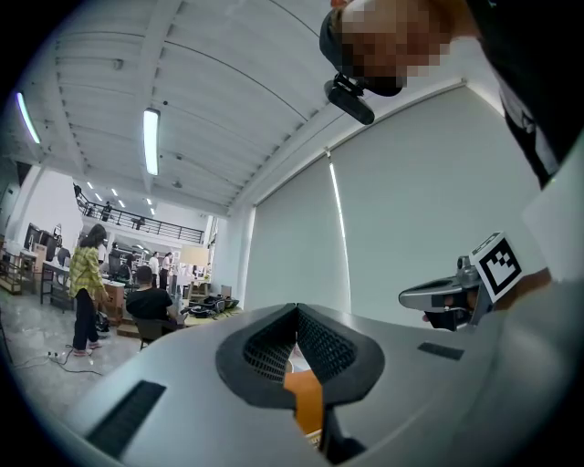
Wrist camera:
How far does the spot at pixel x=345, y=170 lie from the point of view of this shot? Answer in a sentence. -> The distance from the camera to the spot at pixel x=345, y=170 comes out to 49.2 inches.
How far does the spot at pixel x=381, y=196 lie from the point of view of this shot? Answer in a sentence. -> The distance from the camera to the spot at pixel x=381, y=196 comes out to 37.4 inches.
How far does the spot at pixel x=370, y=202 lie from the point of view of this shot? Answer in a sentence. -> The distance from the camera to the spot at pixel x=370, y=202 comes out to 39.7 inches.
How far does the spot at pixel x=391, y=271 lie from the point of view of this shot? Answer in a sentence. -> The distance from the camera to the spot at pixel x=391, y=271 comes out to 31.6 inches.
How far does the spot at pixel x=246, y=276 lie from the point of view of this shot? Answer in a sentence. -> The distance from the camera to the spot at pixel x=246, y=276 comes out to 86.9 inches.
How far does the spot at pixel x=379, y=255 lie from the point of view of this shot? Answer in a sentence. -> The distance from the camera to the spot at pixel x=379, y=255 comes out to 35.0 inches.
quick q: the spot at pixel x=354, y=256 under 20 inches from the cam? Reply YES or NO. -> NO
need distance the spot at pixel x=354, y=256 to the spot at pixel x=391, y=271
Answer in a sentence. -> Between the spot at pixel x=354, y=256 and the spot at pixel x=391, y=271, the distance is 11.8 inches.
